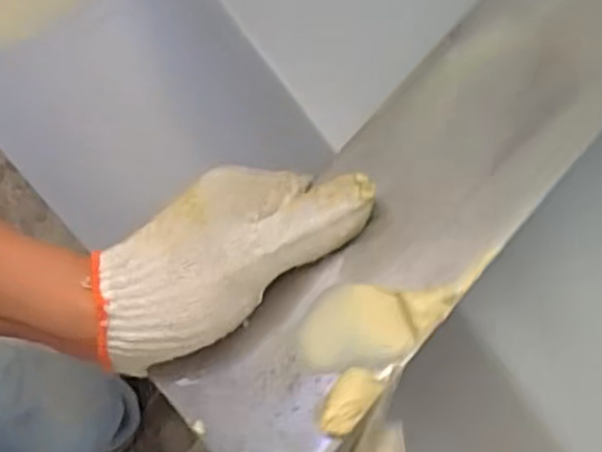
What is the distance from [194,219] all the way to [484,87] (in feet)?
0.50

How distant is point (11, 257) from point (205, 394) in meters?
0.10

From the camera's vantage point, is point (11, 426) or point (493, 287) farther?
point (11, 426)

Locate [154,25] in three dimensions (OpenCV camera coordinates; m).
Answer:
(-0.102, -0.141, 0.516)

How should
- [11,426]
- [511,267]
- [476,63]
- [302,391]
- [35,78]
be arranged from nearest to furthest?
[302,391] < [476,63] < [511,267] < [35,78] < [11,426]

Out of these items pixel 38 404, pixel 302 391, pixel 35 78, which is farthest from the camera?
pixel 38 404

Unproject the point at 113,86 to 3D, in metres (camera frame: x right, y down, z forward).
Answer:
(-0.135, -0.101, 0.534)

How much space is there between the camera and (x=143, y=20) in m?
0.52

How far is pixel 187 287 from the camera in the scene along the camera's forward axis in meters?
0.32

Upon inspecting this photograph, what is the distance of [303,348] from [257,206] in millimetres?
66

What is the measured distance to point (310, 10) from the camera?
1.46 m

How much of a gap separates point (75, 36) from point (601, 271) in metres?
0.38

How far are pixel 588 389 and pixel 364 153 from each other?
22.3 cm

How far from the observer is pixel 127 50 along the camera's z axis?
52.3 centimetres

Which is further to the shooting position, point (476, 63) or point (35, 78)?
point (35, 78)

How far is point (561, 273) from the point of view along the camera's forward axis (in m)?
0.47

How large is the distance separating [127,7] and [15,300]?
25.9 centimetres

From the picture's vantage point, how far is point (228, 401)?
1.079 ft

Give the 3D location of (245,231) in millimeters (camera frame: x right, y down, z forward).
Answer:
(-25, 2, 331)

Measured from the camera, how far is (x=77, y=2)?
521mm

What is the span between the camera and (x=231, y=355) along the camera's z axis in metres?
0.34

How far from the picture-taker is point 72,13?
523mm

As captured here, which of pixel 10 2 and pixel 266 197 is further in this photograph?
pixel 10 2
